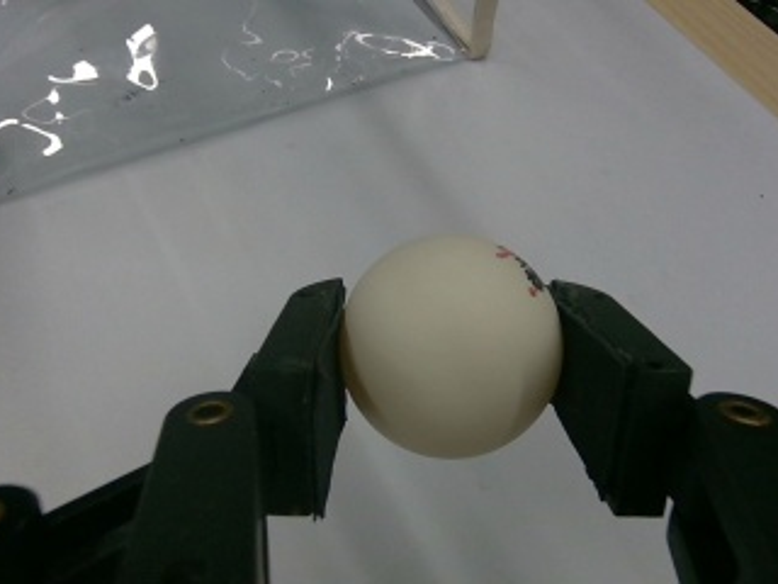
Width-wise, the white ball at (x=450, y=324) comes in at 3.4 centimeters.
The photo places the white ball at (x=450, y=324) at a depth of 7.5 centimeters.
